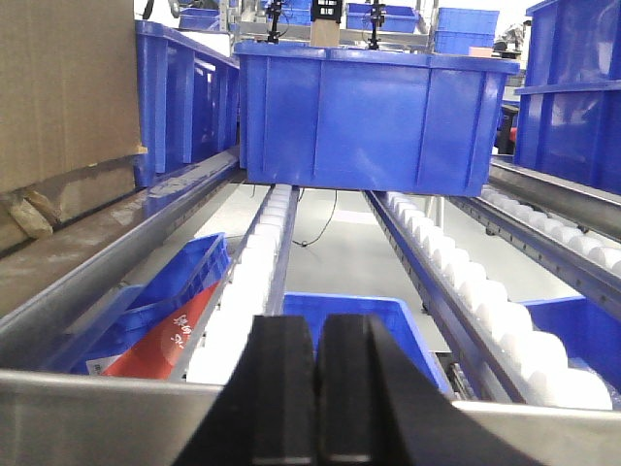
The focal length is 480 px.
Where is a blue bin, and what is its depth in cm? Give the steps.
Position in the image: (374, 107)
Endpoints: (240, 110), (495, 130)
Apparent size = sqrt((495 - 240)**2 + (130 - 110)**2) = 256 px
Actual size ~ 33.9 cm
Depth = focal length * actual size / apparent size = 480 * 33.9 / 256 = 63.6 cm
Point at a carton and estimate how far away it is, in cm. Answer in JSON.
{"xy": [63, 86], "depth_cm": 33.7}
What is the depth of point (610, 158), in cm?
69.1
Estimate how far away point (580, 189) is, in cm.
65.4
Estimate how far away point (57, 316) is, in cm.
25.9
